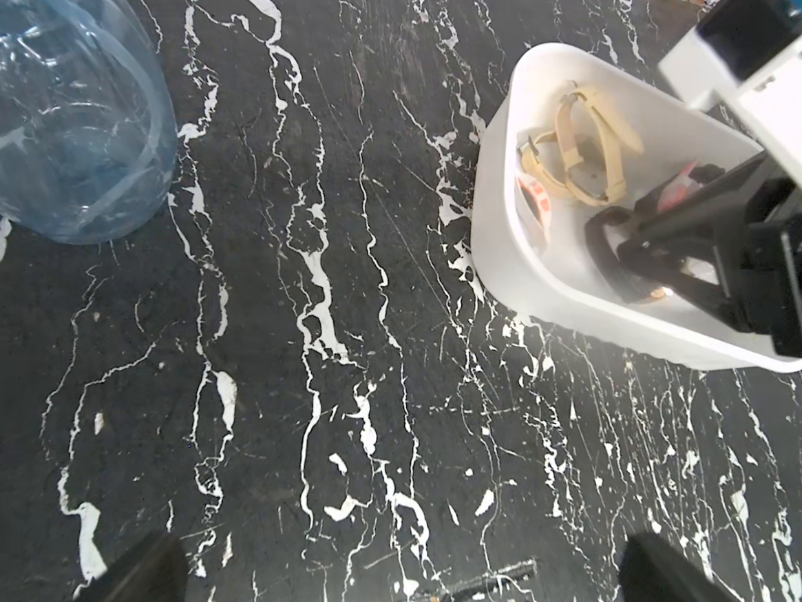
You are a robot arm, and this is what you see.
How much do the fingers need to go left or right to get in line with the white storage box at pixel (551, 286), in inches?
2.9 inches right, approximately.
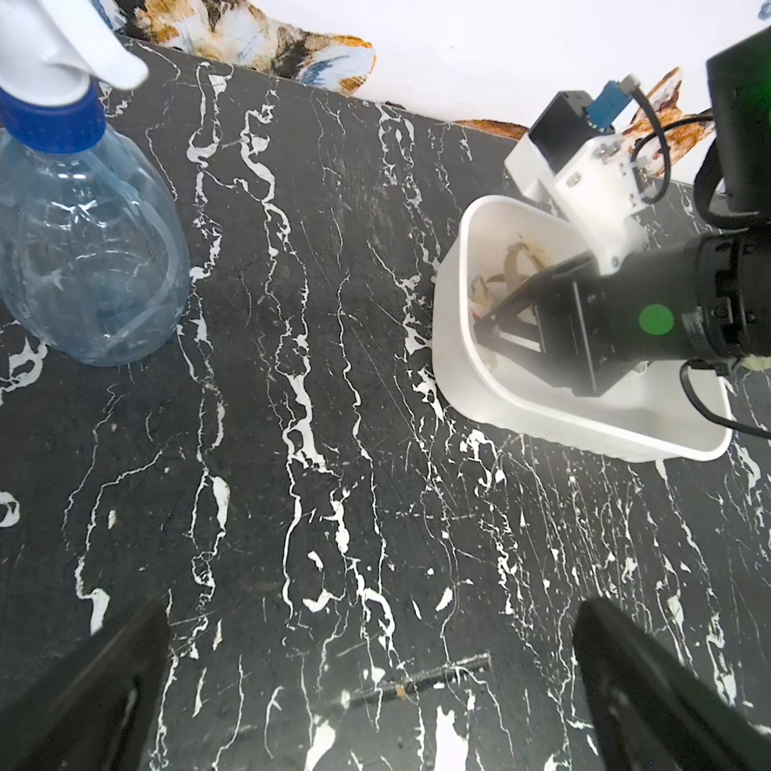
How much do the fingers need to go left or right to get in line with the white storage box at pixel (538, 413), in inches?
4.0 inches right, approximately.
